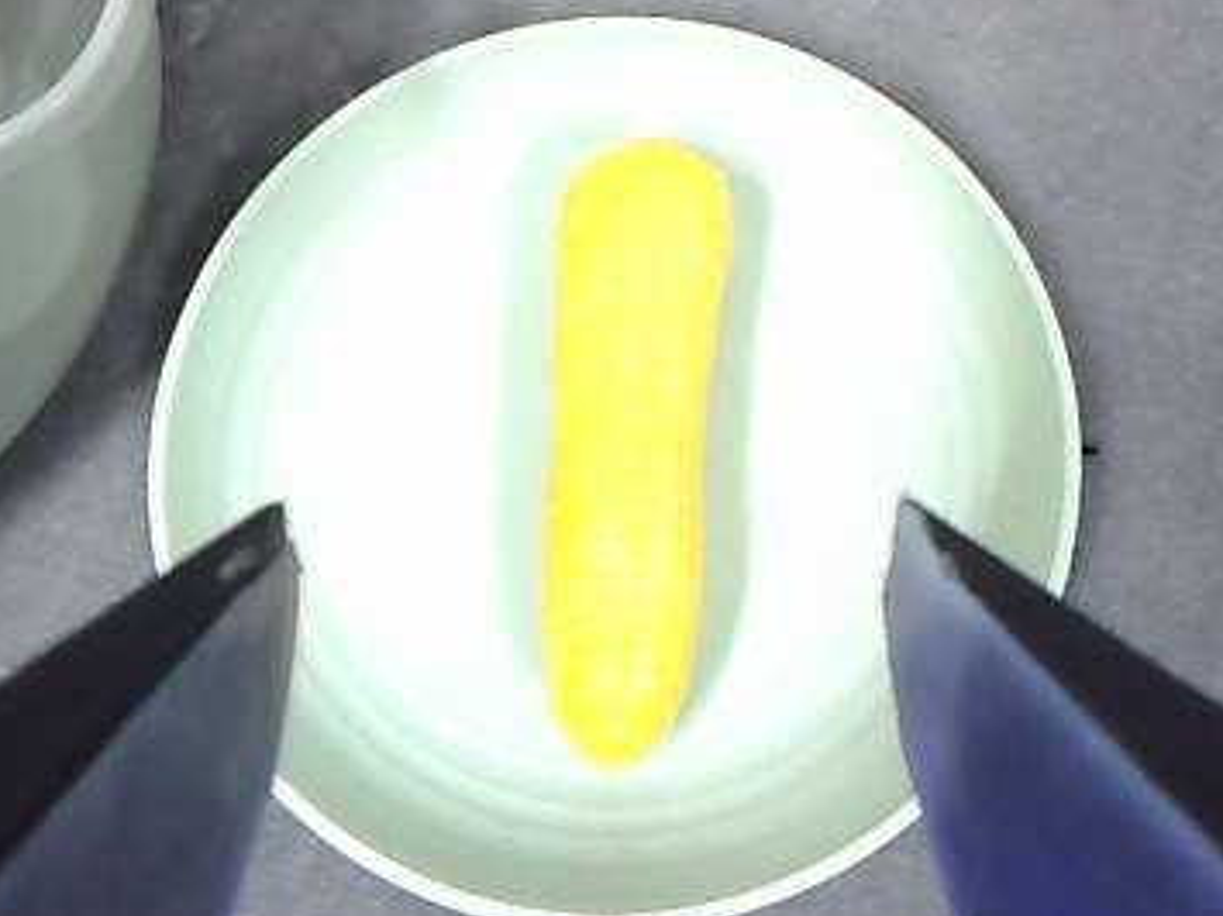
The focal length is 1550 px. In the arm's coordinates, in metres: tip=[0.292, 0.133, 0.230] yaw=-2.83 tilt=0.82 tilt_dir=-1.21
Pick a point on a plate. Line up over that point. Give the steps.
Plate: pixel (294, 356)
Spot straight below the gripper: (636, 801)
Offset right in the picture ≈ -0.079 m
Offset up in the picture ≈ 0.096 m
Picture right, in the arm's axes = (cos(yaw), sin(yaw)) = (cos(-2.83), sin(-2.83)) = (-0.952, -0.307)
Picture up, in the arm's axes = (-sin(yaw), cos(yaw)) = (0.307, -0.952)
Move = offset right × picture right + offset up × picture up = -0.079 × (-0.952, -0.307) + 0.096 × (0.307, -0.952) = (0.105, -0.067) m
New position = tip + move = (0.292, 0.133) + (0.105, -0.067) = (0.397, 0.066) m
Length of the move = √(0.105² + (-0.067)²) = 0.125 m
Already lined up (within 0.02 m)? 0.125 ≥ 0.02, so no
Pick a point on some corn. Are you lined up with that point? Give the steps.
Corn: pixel (632, 452)
Spot straight below the gripper: (636, 801)
Offset right in the picture ≈ -0.001 m
Offset up in the picture ≈ 0.063 m
Picture right, in the arm's axes = (cos(yaw), sin(yaw)) = (cos(-2.83), sin(-2.83)) = (-0.952, -0.307)
Picture up, in the arm's axes = (-sin(yaw), cos(yaw)) = (0.307, -0.952)
Move = offset right × picture right + offset up × picture up = -0.001 × (-0.952, -0.307) + 0.063 × (0.307, -0.952) = (0.020, -0.060) m
New position = tip + move = (0.292, 0.133) + (0.020, -0.060) = (0.312, 0.073) m
Length of the move = √(0.020² + (-0.060)²) = 0.063 m
Lined up (within 0.02 m)? 0.063 ≥ 0.02, so no
